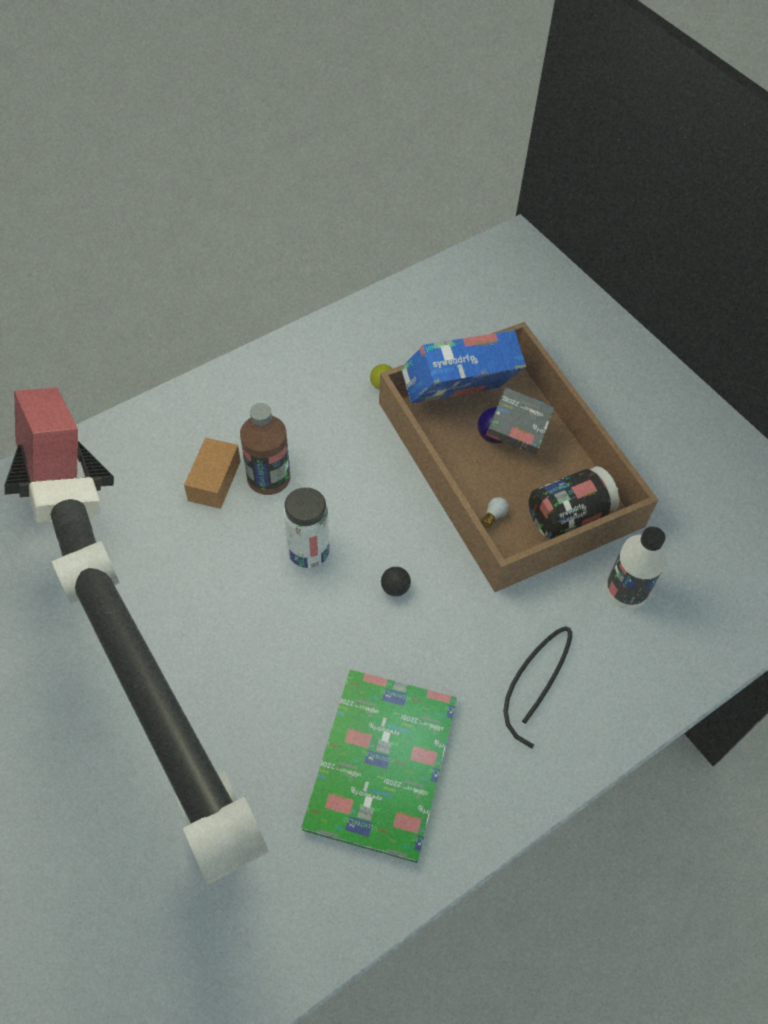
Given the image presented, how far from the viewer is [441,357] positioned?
56.41 inches

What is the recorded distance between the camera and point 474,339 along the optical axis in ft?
4.79

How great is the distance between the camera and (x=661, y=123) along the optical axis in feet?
4.67

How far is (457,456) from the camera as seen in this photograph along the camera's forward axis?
4.963 ft

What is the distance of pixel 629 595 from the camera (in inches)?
53.05

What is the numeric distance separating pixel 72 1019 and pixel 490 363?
1.01 m

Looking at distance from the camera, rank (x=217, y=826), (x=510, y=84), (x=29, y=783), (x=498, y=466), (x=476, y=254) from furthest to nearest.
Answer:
1. (x=510, y=84)
2. (x=476, y=254)
3. (x=498, y=466)
4. (x=29, y=783)
5. (x=217, y=826)

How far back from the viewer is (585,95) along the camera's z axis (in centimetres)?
152.8

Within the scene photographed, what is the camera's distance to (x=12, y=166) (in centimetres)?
324.1

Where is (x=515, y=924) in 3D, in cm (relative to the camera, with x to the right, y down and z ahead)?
(27.3, 85.7, 201.7)

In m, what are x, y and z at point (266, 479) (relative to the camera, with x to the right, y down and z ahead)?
(-0.173, -0.048, 1.432)

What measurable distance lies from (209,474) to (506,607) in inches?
18.67

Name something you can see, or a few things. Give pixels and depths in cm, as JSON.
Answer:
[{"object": "box", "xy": [46, 434], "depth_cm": 128.1}, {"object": "bulb", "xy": [495, 511], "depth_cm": 143.0}]

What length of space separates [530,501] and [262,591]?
1.348 ft

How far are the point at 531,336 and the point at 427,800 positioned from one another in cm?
75.0

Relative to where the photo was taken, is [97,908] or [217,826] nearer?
[217,826]

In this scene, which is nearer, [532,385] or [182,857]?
[182,857]

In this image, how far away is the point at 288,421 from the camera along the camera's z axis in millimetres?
1543
